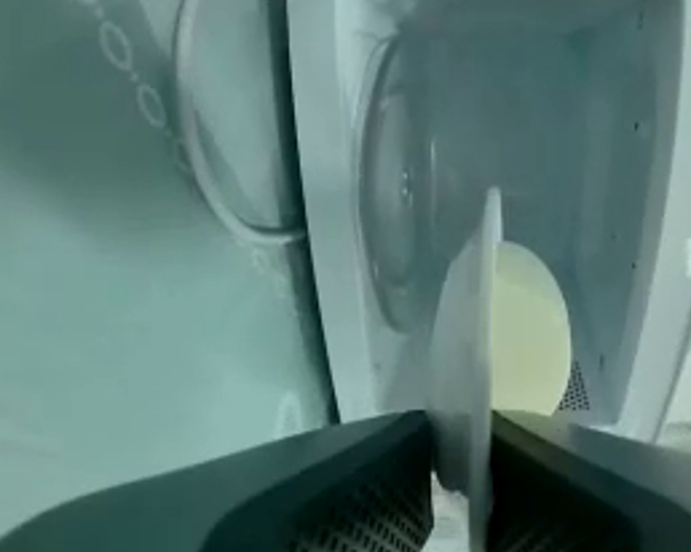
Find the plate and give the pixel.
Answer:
[475, 312]

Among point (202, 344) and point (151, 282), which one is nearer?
point (151, 282)

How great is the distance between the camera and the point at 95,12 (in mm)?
120

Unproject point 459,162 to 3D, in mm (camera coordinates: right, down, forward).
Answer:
(126, -129, 433)

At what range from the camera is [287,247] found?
268 mm

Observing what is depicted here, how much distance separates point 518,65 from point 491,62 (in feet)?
0.098

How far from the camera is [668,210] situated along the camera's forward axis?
16.8cm

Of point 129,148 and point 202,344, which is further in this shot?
point 202,344

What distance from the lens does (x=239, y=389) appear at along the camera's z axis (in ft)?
0.762

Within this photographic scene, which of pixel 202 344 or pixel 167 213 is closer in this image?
pixel 167 213

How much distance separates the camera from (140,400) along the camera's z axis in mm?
167

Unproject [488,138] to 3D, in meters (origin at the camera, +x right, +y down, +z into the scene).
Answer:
(0.156, -0.154, 0.412)

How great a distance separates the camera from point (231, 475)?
74 millimetres

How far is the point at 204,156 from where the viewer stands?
0.187 metres

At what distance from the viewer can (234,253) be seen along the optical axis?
0.220m

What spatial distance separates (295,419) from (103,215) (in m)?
0.200

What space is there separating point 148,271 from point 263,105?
11.2cm

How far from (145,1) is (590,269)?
16.42 inches
